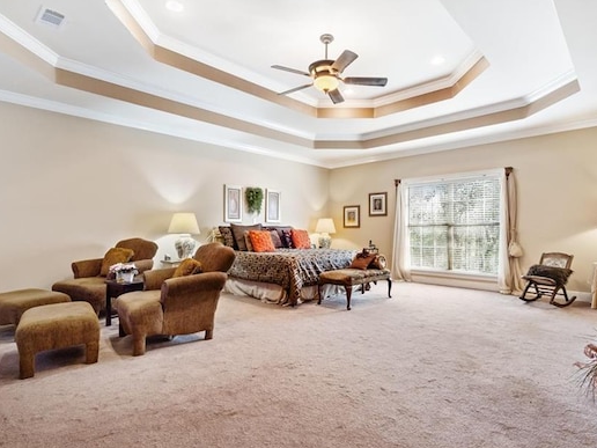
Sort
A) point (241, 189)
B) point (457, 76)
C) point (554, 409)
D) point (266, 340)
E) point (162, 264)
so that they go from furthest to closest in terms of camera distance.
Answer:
1. point (241, 189)
2. point (162, 264)
3. point (457, 76)
4. point (266, 340)
5. point (554, 409)

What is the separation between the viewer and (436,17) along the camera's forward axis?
11.3ft

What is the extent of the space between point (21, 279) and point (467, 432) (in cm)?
512

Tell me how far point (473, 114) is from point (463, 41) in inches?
83.4

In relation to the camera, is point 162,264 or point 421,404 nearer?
point 421,404

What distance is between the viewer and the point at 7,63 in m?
3.59

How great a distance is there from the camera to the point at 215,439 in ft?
5.93

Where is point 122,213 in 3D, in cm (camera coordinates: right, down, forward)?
(-266, -16, 533)

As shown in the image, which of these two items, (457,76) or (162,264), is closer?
(457,76)

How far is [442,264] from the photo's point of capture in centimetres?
691

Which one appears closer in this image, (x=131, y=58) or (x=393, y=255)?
(x=131, y=58)

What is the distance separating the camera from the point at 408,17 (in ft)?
11.4

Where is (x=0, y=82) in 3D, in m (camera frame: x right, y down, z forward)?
(-3.39, -1.61, 4.06)

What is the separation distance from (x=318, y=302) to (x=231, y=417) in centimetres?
312

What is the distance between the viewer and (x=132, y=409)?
211 cm

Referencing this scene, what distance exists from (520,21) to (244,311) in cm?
432

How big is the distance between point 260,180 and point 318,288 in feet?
10.1

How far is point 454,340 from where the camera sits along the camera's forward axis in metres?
3.37

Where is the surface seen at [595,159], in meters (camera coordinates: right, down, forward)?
(4.48, -0.97, 5.10)

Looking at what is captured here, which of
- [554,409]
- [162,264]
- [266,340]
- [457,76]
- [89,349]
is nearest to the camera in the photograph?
[554,409]

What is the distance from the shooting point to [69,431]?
189cm

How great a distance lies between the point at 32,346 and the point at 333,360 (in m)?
2.27

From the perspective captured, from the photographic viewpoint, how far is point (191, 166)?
6.23 m
